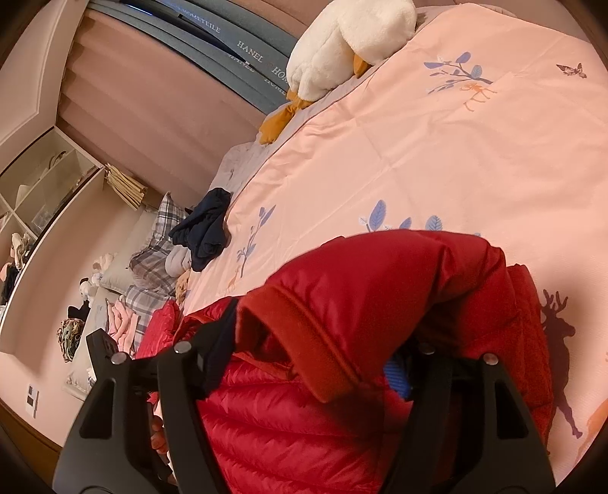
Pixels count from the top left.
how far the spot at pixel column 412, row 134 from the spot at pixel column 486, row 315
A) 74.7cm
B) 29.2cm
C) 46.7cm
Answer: B
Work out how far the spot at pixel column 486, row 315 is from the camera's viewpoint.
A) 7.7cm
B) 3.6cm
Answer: A
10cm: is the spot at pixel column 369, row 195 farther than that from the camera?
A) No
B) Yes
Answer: B
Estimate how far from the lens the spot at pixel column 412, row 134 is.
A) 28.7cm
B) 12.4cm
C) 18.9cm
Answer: A
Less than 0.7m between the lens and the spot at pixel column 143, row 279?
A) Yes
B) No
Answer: B
